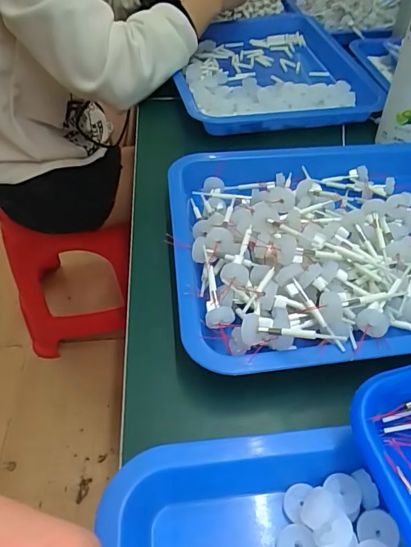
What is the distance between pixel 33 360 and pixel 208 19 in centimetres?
96.5

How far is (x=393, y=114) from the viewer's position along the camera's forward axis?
18.56 inches

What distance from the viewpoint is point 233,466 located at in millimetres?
239

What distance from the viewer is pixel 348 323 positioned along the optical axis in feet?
0.971

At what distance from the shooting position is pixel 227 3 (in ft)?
2.303

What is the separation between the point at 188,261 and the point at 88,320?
849mm

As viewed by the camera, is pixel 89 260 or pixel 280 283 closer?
pixel 280 283

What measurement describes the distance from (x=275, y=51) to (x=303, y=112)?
253mm

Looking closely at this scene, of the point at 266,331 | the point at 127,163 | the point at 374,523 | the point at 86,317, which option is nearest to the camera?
the point at 374,523

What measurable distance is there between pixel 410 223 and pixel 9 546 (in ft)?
1.225

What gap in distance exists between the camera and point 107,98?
0.585m

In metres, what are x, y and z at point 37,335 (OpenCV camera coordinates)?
(-0.450, 0.169, 1.200)

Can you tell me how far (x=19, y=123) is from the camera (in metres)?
0.750

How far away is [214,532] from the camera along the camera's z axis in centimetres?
23.8

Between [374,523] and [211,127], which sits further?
[211,127]

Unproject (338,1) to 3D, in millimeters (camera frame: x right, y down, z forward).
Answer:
(239, -489, 764)

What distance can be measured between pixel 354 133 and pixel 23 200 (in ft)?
1.960

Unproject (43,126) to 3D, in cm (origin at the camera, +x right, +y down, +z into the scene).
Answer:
(-27.9, -25.5, 77.5)

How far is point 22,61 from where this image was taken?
0.655m

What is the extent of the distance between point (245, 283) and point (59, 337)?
3.172ft

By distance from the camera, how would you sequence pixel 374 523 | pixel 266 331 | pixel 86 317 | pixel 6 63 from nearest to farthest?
pixel 374 523, pixel 266 331, pixel 6 63, pixel 86 317

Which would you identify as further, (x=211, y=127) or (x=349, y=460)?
(x=211, y=127)

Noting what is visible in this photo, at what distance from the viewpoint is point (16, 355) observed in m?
1.235
